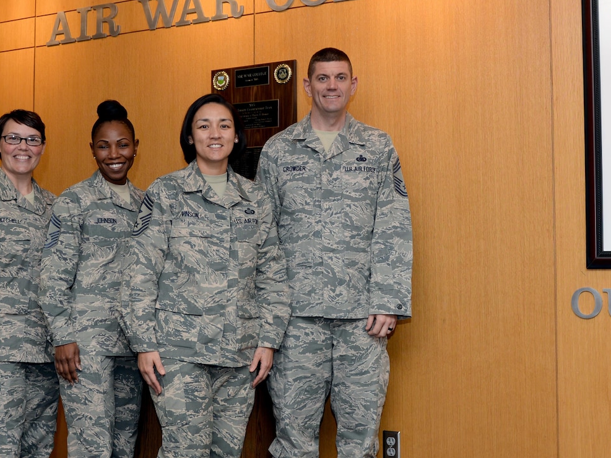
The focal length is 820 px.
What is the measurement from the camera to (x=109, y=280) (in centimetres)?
306

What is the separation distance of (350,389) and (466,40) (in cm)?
146

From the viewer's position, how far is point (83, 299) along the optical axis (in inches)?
119

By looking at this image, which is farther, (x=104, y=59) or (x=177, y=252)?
(x=104, y=59)

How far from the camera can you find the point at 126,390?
312 centimetres

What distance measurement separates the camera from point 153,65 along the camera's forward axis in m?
4.10

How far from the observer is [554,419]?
3001 millimetres

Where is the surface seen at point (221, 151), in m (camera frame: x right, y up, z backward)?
(-0.29, 0.27, -2.89)

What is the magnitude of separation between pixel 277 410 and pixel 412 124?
1.28 meters

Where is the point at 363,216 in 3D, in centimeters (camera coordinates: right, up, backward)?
(22, 5, -314)

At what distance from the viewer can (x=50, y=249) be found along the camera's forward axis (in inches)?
120

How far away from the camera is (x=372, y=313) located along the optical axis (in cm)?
307

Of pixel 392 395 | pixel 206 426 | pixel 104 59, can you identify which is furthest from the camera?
pixel 104 59

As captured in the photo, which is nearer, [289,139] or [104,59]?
[289,139]

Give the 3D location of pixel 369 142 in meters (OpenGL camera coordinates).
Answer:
(0.25, 0.34, -3.19)

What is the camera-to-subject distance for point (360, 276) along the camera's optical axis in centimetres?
310

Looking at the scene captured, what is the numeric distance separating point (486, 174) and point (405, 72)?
1.86 feet

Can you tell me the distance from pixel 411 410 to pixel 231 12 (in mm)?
1995

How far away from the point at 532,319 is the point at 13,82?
310cm

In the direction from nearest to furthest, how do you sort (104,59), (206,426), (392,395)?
(206,426) < (392,395) < (104,59)

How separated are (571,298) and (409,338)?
69 centimetres

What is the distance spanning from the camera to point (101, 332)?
301 centimetres
